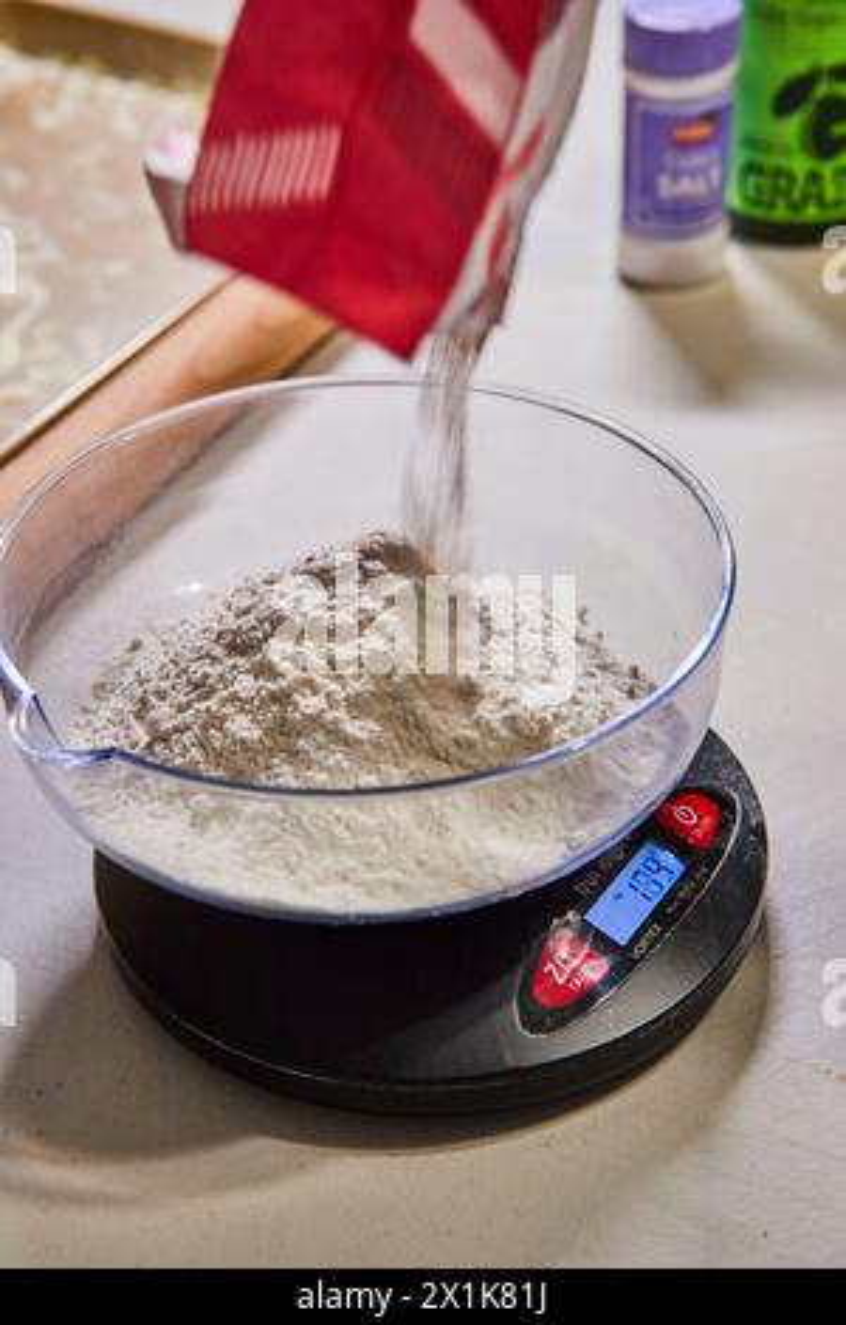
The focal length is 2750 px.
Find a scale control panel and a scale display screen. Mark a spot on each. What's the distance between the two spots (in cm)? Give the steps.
Scale control panel: at (627, 906), depth ~ 80.0 cm
Scale display screen: at (635, 892), depth ~ 80.4 cm
Offset across the image ~ 0.5 cm
Depth offset = 80.4 - 80.0 = 0.4 cm
Straight-line distance = sqrt(offset across the image**2 + depth offset**2) = sqrt(0.5**2 + 0.4**2) = 0.6 cm
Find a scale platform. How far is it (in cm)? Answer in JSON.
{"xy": [469, 971], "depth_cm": 78.2}
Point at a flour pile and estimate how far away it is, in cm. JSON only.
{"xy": [356, 737], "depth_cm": 78.5}
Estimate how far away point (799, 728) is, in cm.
91.0
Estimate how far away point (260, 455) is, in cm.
102.0
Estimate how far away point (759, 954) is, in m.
0.826
